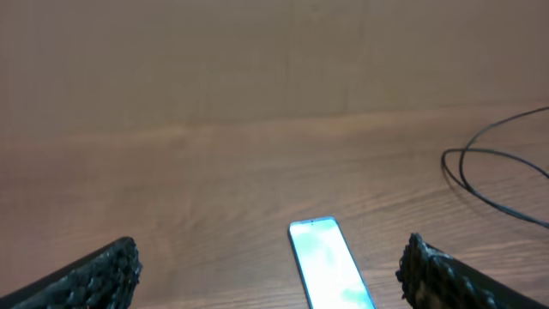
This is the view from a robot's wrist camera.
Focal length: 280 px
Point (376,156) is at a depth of 55.6 cm.
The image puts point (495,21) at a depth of 59.4 cm.
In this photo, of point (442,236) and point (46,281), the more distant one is point (442,236).
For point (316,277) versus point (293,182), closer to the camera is point (316,277).
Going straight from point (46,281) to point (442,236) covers 47.8 cm.
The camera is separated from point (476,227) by 43.3 cm.
